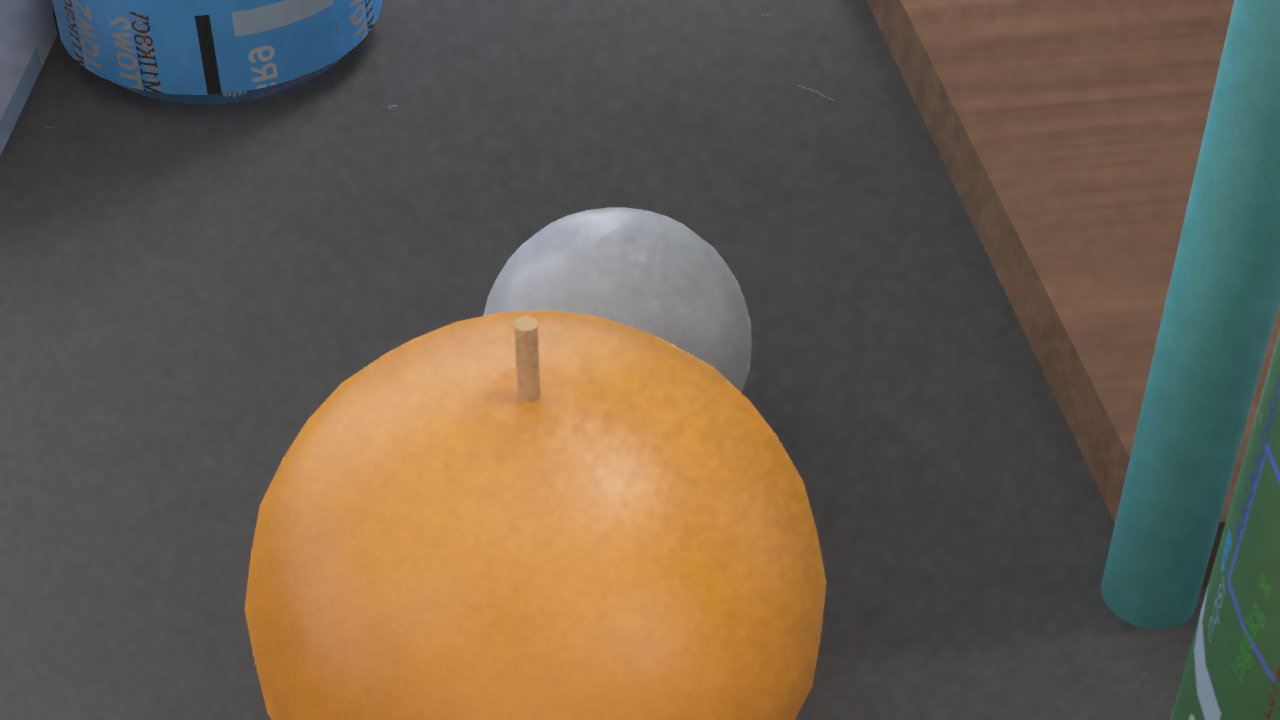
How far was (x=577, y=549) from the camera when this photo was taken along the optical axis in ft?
0.672

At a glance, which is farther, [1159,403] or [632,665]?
[1159,403]

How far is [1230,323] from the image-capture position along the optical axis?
238 millimetres

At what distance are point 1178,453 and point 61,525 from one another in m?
0.158

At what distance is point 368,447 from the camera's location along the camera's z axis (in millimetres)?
215

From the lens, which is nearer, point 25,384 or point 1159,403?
point 1159,403

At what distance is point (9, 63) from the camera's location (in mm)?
363

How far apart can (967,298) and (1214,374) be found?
0.290ft

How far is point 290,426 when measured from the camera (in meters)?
0.305

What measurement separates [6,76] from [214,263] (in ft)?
0.202

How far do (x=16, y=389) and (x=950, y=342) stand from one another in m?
0.150

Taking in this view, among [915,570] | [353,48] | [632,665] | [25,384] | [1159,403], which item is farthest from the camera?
[353,48]

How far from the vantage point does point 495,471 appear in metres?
0.209

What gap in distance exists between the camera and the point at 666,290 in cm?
27.3

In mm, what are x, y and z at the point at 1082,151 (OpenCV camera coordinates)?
(76, -36, 340)

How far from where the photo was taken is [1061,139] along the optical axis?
0.342m

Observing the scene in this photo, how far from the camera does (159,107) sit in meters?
0.373

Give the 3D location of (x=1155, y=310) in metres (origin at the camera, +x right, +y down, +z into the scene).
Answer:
(0.080, -0.008, 0.307)

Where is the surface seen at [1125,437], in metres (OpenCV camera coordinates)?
(0.070, 0.011, 0.285)

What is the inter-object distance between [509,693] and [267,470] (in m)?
0.105

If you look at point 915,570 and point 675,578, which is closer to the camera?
point 675,578

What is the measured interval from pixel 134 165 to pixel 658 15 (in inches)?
4.31

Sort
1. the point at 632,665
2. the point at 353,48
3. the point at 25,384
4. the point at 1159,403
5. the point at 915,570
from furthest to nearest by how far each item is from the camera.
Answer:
the point at 353,48 > the point at 25,384 > the point at 915,570 > the point at 1159,403 > the point at 632,665
